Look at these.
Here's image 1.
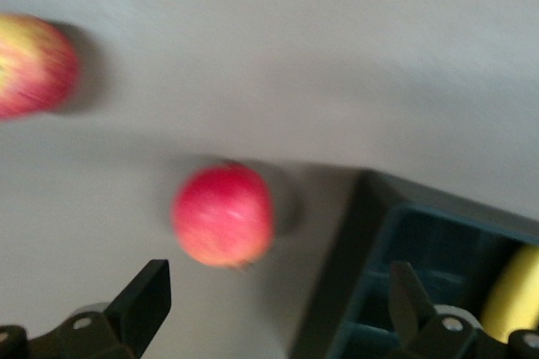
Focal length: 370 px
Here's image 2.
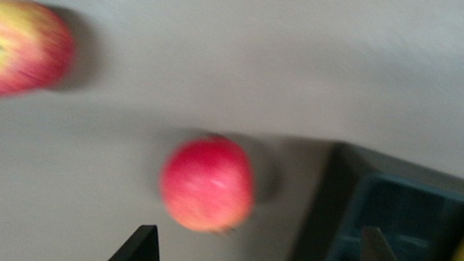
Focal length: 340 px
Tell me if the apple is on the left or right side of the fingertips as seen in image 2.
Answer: Left
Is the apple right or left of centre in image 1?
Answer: Left
